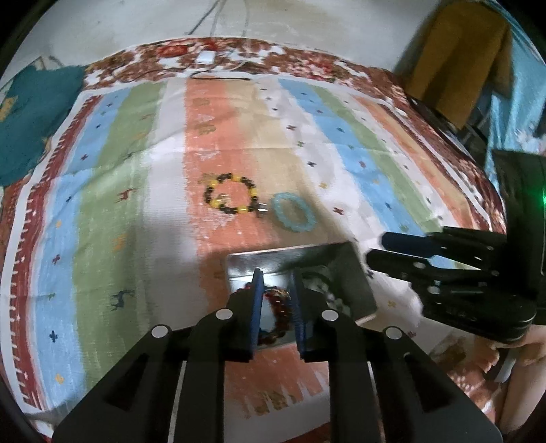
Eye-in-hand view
1. Compute the depth of the point at column 171, row 189 in camera coordinates. (Unit: centimeters)
28.5
2. Taking the point at column 287, row 266 as the reference, how far behind it is the point at column 242, row 153 in depth, in centimeters?
12.0
3. Taking depth into account, what's the distance between the point at column 242, row 153 and the point at column 171, row 189, in centimeters?
14.6
4. Does the camera see the point at column 417, row 172 from a shorter distance than the point at column 201, row 234?
no
5. Which one's further back, the point at column 410, row 172 or the point at column 411, row 240?
point at column 410, row 172
6. Please estimate how far the point at column 287, row 266 lies from the point at column 411, row 240. (Unit: centimeters)
14.0
7. Estimate the true distance between the point at column 410, row 172 and the point at column 417, row 172. (Unit: centimeters)
4.4
